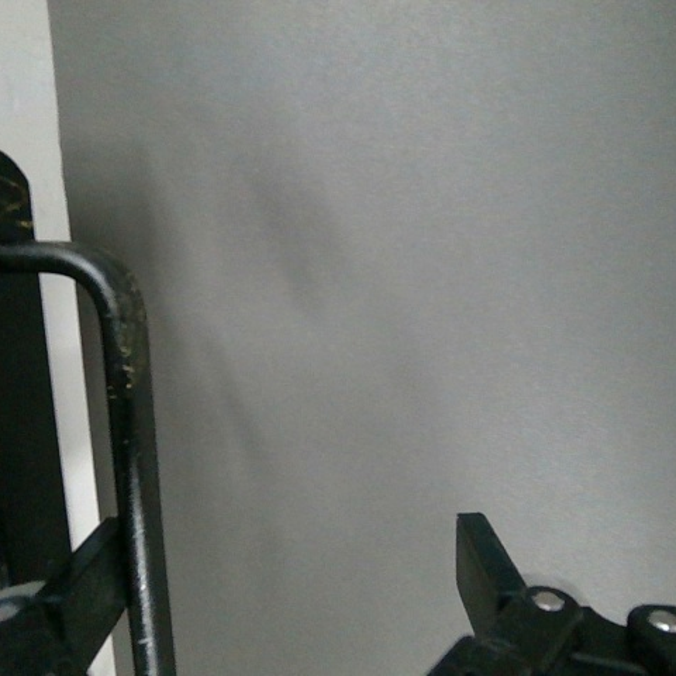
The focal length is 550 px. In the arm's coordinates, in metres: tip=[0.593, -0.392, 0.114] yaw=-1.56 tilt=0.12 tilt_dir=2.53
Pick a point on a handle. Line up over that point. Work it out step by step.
Handle: at (128, 451)
Where the gripper would land: (330, 418)
Gap right in the image ≈ -0.034 m
Gap up in the image ≈ 0.044 m (measured parallel to the ground, though from here the point appears below the landing spot)
Image right, in the arm's axes = (cos(yaw), sin(yaw)) = (cos(-1.56), sin(-1.56)) = (0.011, -1.000)
Image up, in the arm's axes = (-sin(yaw), cos(yaw)) = (1.000, 0.011)
Move = gap right × image right + gap up × image up = -0.034 × (0.011, -1.000) + 0.044 × (1.000, 0.011) = (0.044, 0.034) m
Target = tip + move = (0.593, -0.392) + (0.044, 0.034) = (0.637, -0.358) m
Length of the move = √(0.044² + 0.034²) = 0.056 m
Already lined up (within 0.02 m)? 0.056 ≥ 0.02, so no
